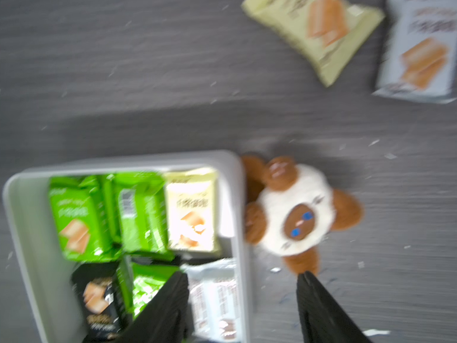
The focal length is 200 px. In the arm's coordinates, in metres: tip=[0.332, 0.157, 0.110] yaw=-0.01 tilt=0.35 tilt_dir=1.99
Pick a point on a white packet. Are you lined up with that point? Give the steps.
White packet: at (426, 11)
Where the gripper would land: (261, 224)
Offset right in the image: about 0.113 m
Offset up in the image: about 0.144 m
Image right, in the arm's axes = (cos(yaw), sin(yaw)) = (cos(-0.01), sin(-0.01)) = (1.000, -0.010)
Image up, in the arm's axes = (-sin(yaw), cos(yaw)) = (0.010, 1.000)
Move = offset right * image right + offset up * image up = 0.113 * (1.000, -0.010) + 0.144 * (0.010, 1.000) = (0.114, 0.143) m
Target = tip + move = (0.332, 0.157) + (0.114, 0.143) = (0.446, 0.300) m
Distance to move = sqrt(0.114^2 + 0.143^2) = 0.183 m
Lined up (within 0.02 m)? 0.183 >= 0.02, so no
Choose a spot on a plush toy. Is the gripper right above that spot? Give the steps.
Plush toy: at (296, 207)
Where the gripper would land: (261, 224)
Offset right in the image: about 0.027 m
Offset up in the image: about 0.013 m
Image right, in the arm's axes = (cos(yaw), sin(yaw)) = (cos(-0.01), sin(-0.01)) = (1.000, -0.010)
Image up, in the arm's axes = (-sin(yaw), cos(yaw)) = (0.010, 1.000)
Move = offset right * image right + offset up * image up = 0.027 * (1.000, -0.010) + 0.013 * (0.010, 1.000) = (0.027, 0.013) m
Target = tip + move = (0.332, 0.157) + (0.027, 0.013) = (0.359, 0.170) m
Distance to move = sqrt(0.027^2 + 0.013^2) = 0.030 m
Lined up (within 0.02 m)? 0.030 >= 0.02, so no
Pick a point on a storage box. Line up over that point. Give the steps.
Storage box: at (46, 269)
Where the gripper would land: (261, 224)
Offset right in the image: about -0.189 m
Offset up in the image: about -0.047 m
Image right, in the arm's axes = (cos(yaw), sin(yaw)) = (cos(-0.01), sin(-0.01)) = (1.000, -0.010)
Image up, in the arm's axes = (-sin(yaw), cos(yaw)) = (0.010, 1.000)
Move = offset right * image right + offset up * image up = -0.189 * (1.000, -0.010) + (-0.047) * (0.010, 1.000) = (-0.189, -0.045) m
Target = tip + move = (0.332, 0.157) + (-0.189, -0.045) = (0.143, 0.112) m
Distance to move = sqrt((-0.189)^2 + (-0.045)^2) = 0.194 m
Lined up before moving (within 0.02 m)? 0.194 >= 0.02, so no
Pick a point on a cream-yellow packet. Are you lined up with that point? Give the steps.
Cream-yellow packet: at (324, 26)
Where the gripper would land: (261, 224)
Offset right in the image: about 0.043 m
Offset up in the image: about 0.137 m
Image right, in the arm's axes = (cos(yaw), sin(yaw)) = (cos(-0.01), sin(-0.01)) = (1.000, -0.010)
Image up, in the arm's axes = (-sin(yaw), cos(yaw)) = (0.010, 1.000)
Move = offset right * image right + offset up * image up = 0.043 * (1.000, -0.010) + 0.137 * (0.010, 1.000) = (0.044, 0.137) m
Target = tip + move = (0.332, 0.157) + (0.044, 0.137) = (0.376, 0.294) m
Distance to move = sqrt(0.044^2 + 0.137^2) = 0.144 m
Lined up (within 0.02 m)? 0.144 >= 0.02, so no
